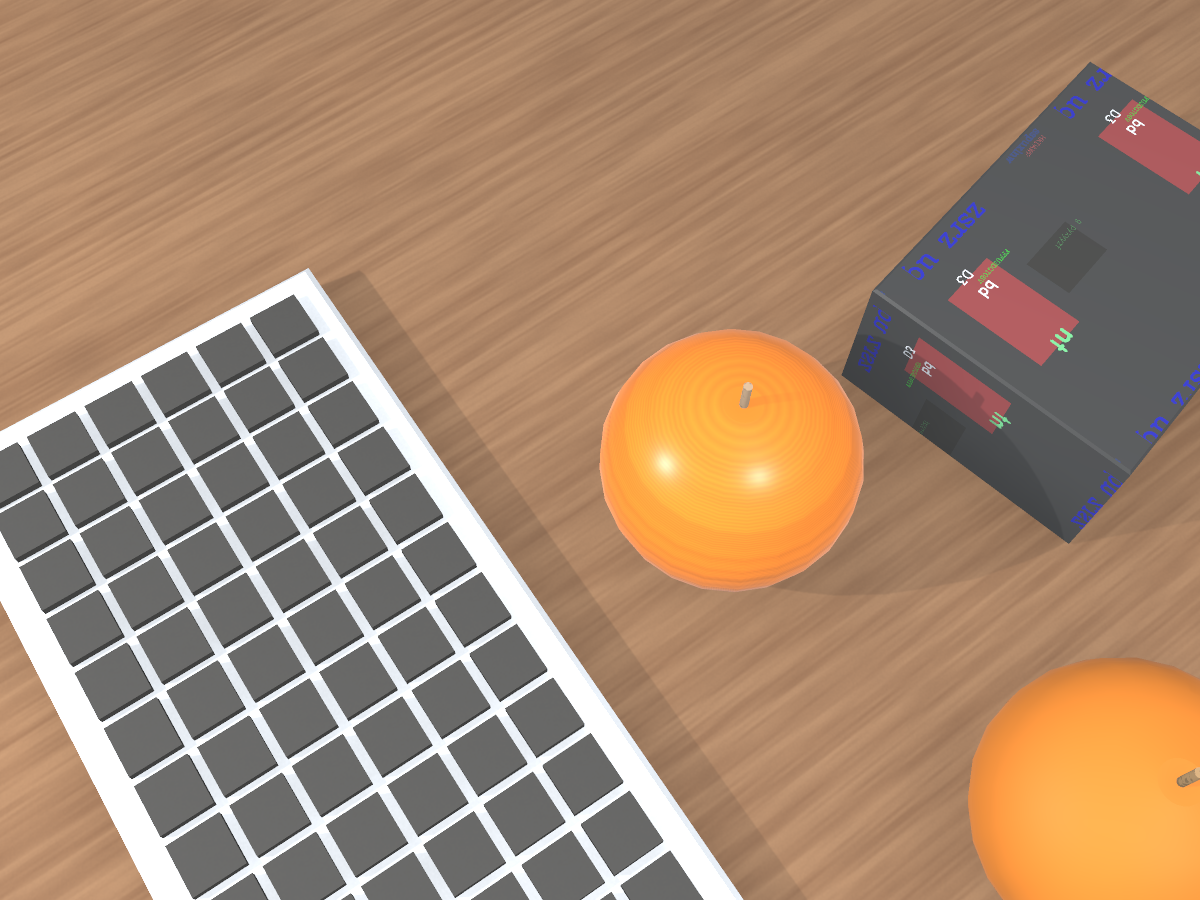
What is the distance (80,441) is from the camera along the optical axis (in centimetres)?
40.7

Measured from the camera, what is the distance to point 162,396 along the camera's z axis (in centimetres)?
41.4

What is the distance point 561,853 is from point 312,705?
8.0 cm

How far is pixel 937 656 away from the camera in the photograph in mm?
399

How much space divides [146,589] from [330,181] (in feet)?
0.53

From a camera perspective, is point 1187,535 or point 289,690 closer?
point 289,690

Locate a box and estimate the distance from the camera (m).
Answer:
(1052, 306), 0.390 m

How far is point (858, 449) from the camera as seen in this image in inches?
14.62

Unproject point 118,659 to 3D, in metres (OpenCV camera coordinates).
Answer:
(-0.136, 0.059, 0.378)

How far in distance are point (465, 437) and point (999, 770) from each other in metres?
0.19

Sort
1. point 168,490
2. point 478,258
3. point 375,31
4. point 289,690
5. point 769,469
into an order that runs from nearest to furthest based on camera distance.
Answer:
point 769,469
point 289,690
point 168,490
point 478,258
point 375,31

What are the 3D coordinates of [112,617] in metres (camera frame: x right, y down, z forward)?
(-0.140, 0.048, 0.383)

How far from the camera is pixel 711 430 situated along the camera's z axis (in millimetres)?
354

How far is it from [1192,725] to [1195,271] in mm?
145

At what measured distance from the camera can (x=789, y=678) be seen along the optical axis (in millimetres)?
395

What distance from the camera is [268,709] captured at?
0.37 metres

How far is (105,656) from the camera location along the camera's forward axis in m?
0.38

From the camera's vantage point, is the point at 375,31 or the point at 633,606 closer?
the point at 633,606
